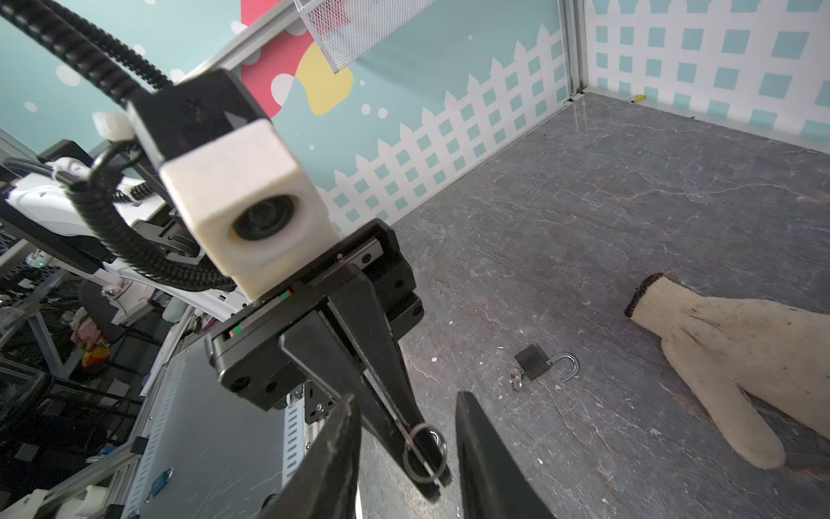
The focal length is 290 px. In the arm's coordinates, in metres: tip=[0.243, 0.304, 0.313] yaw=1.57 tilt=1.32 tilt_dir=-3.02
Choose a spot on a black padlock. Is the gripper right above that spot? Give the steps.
Black padlock: at (534, 361)
Going straight down, the gripper lands at: (427, 432)
Error right in the picture ≈ 0.040 m
Error up in the picture ≈ 0.138 m
Picture right, in the arm's axes = (cos(yaw), sin(yaw)) = (cos(1.57), sin(1.57)) = (0.001, 1.000)
Picture up, in the arm's axes = (-sin(yaw), cos(yaw)) = (-1.000, 0.001)
Move = error right · picture right + error up · picture up = 0.040 · (0.001, 1.000) + 0.138 · (-1.000, 0.001) = (-0.138, 0.040) m
Target = tip + move = (0.243, 0.304) + (-0.138, 0.040) = (0.105, 0.344) m
Distance to move = √((-0.138)² + 0.040²) = 0.144 m
Lined up (within 0.02 m)? 0.144 ≥ 0.02, so no
